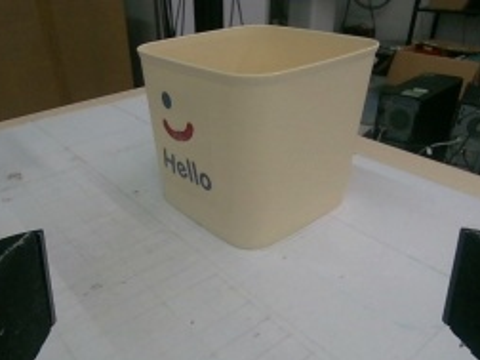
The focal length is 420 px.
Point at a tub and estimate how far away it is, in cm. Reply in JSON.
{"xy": [261, 122], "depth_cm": 28.1}
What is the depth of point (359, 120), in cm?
34.4
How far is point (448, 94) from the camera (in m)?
1.602
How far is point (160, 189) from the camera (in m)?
0.441
